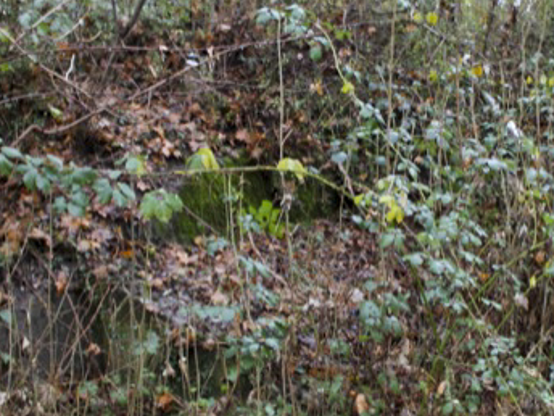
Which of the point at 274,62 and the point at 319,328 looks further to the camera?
the point at 274,62

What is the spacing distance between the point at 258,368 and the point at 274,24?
139 inches

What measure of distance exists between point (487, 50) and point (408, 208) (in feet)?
10.6

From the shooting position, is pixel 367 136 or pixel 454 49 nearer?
pixel 367 136

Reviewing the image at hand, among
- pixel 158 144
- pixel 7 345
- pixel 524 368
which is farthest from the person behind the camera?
pixel 158 144

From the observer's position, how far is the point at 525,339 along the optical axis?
4573mm

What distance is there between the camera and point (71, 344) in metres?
4.40

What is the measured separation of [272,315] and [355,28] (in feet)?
9.79

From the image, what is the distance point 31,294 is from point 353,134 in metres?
2.05

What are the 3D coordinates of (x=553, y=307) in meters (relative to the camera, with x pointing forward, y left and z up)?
(4.63, -1.52, -0.55)

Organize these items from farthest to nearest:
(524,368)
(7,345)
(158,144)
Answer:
(158,144), (7,345), (524,368)

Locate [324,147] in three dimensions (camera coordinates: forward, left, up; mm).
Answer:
(6377, -354, 439)

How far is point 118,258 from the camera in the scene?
17.4ft

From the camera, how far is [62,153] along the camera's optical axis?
576 cm

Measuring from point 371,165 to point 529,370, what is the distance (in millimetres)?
2117

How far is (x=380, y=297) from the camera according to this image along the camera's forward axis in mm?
4411

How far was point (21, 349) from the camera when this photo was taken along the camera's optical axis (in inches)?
186

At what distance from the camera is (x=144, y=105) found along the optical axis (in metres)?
6.22

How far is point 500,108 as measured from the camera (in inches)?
206

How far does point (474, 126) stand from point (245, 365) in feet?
6.41

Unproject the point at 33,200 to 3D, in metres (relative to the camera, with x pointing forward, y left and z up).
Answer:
(5.39, 1.42, 0.04)

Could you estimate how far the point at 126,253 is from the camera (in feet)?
17.3
